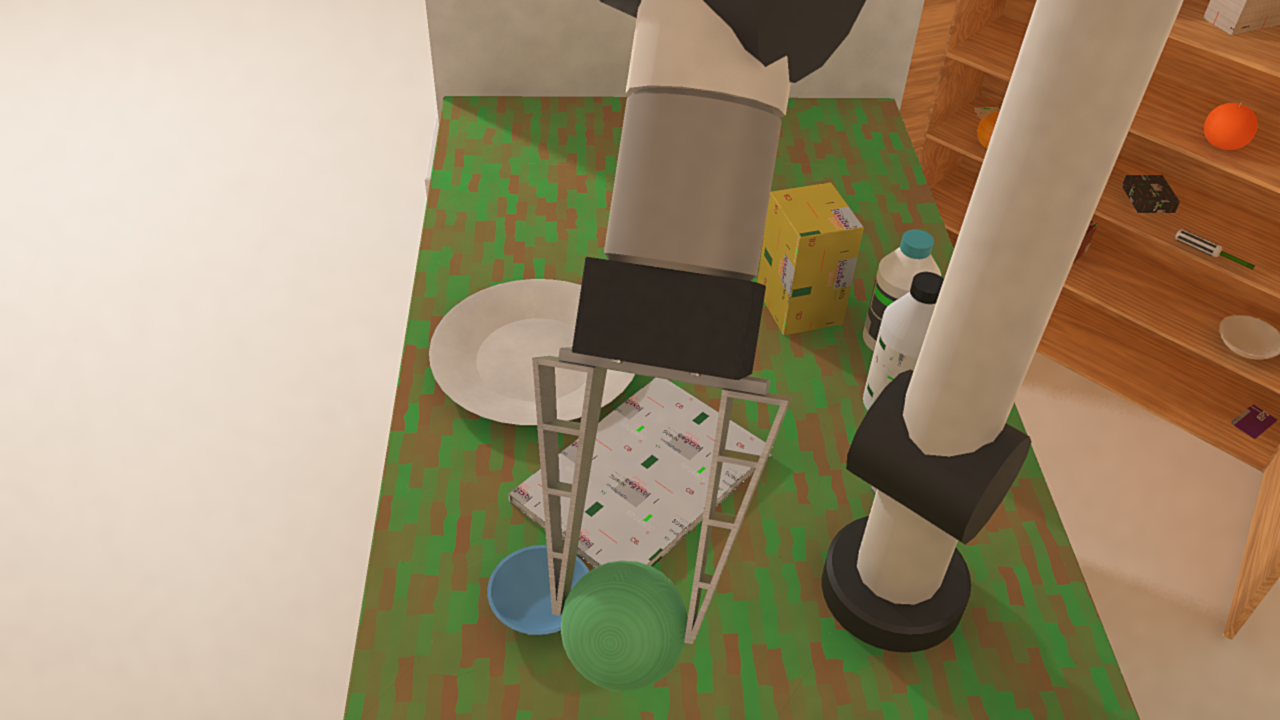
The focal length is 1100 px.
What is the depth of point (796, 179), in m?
1.358
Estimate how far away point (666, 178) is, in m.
0.445
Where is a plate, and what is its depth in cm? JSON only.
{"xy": [504, 346], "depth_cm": 112.2}
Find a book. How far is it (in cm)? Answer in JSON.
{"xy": [645, 476], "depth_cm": 99.5}
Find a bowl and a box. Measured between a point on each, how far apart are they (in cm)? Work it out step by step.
Bowl: pixel (527, 591), depth ≈ 91.2 cm
Box: pixel (808, 257), depth ≈ 108.4 cm
Difference across the image ≈ 39.2 cm
Depth difference = 108.4 - 91.2 = 17.2 cm
Distance = sqrt(difference across the image^2 + depth difference^2) = sqrt(39.2^2 + 17.2^2) = 42.8 cm
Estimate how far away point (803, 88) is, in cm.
148.7
